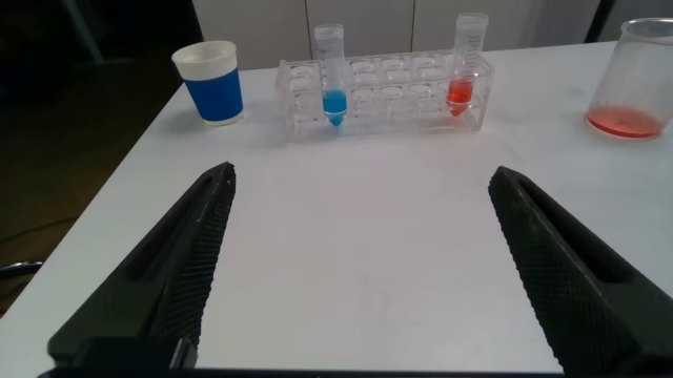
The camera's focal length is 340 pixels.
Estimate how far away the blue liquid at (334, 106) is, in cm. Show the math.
Actual span ≈ 4.2 cm
Edges: (334, 89), (334, 125)
Span in the image = 125 − 89 = 36 px
Distance from the camera = focal length × actual span / span in the image = 340 × 4.2 / 36 = 39.7 cm
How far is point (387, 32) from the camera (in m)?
1.298
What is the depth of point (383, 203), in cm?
32.5
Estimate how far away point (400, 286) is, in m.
0.256
